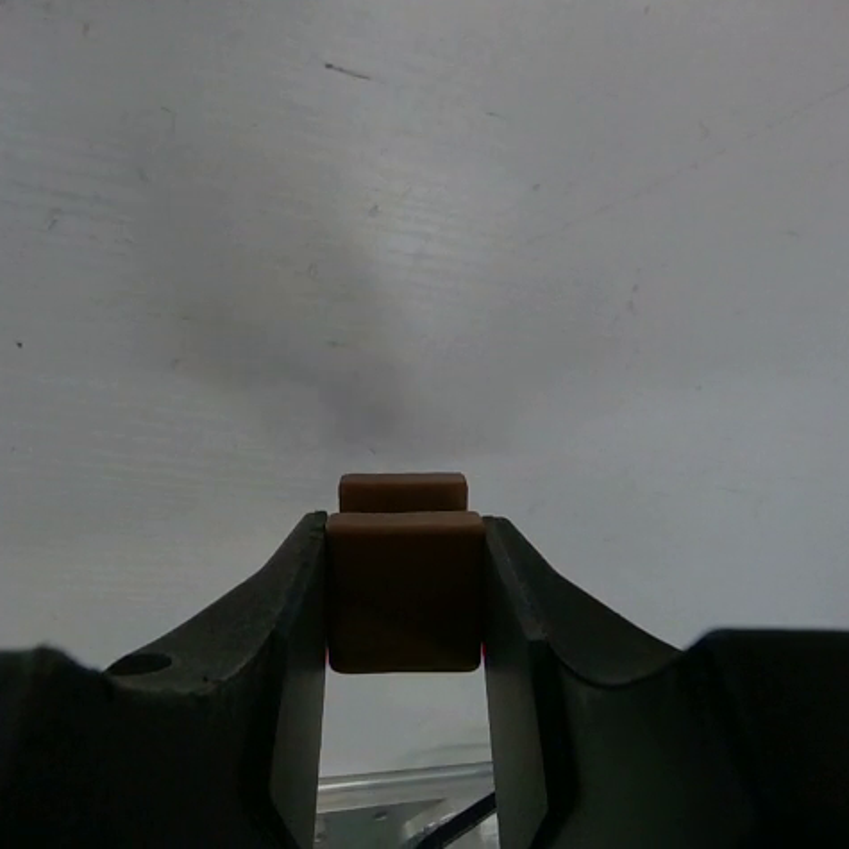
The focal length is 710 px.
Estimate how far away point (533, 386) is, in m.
0.201
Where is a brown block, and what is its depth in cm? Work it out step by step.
Location: (406, 571)
Edge pixels: (405, 513), (405, 671)
Size in pixels = 671 - 513 = 158 px
True size: about 3.0 cm
Depth = focal length * true size / size in pixels = 710 * 3.0 / 158 = 13.5 cm
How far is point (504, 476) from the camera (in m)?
0.218
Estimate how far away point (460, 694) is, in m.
0.288
